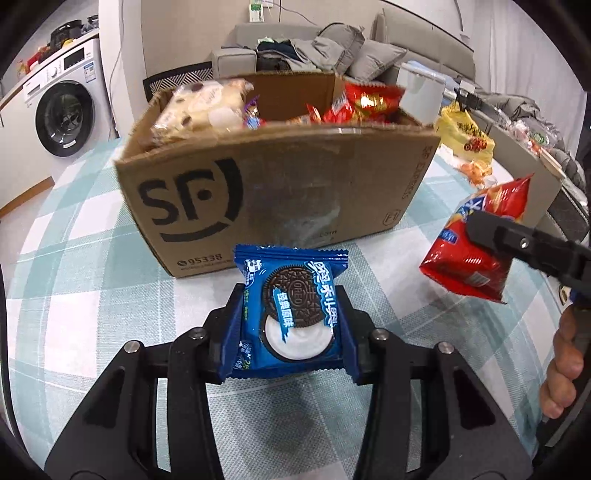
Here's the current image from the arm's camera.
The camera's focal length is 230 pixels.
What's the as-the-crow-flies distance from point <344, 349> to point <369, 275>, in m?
0.138 m
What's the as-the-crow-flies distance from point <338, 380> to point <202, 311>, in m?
0.124 m
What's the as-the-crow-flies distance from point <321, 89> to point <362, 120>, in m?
0.144 m
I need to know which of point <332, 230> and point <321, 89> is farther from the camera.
point <321, 89>
